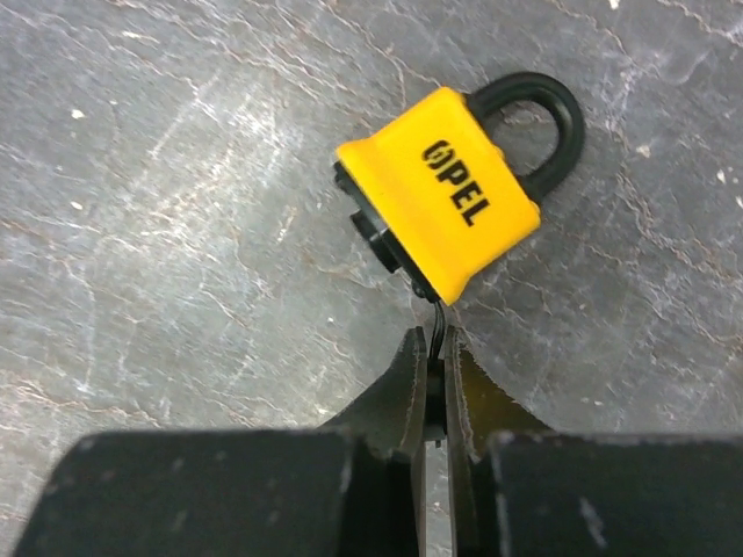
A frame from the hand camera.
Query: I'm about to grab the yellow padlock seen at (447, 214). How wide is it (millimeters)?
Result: 43 mm
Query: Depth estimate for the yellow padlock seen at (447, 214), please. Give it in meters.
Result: 0.126 m
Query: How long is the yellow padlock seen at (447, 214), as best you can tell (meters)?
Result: 0.071 m
